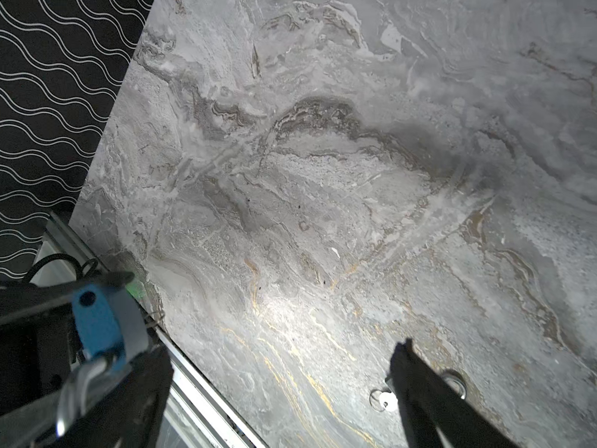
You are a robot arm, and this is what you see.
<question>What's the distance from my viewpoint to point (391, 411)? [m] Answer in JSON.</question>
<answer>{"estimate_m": 0.275}</answer>
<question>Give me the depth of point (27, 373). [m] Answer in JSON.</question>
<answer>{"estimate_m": 0.136}</answer>
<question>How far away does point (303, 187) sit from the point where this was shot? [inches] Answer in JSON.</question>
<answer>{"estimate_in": 12.8}</answer>
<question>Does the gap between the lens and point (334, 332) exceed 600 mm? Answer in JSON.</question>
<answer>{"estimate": false}</answer>
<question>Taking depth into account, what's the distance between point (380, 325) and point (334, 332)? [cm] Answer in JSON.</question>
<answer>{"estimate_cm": 5.3}</answer>
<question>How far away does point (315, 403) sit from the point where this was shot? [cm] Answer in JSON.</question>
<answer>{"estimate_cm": 30.2}</answer>
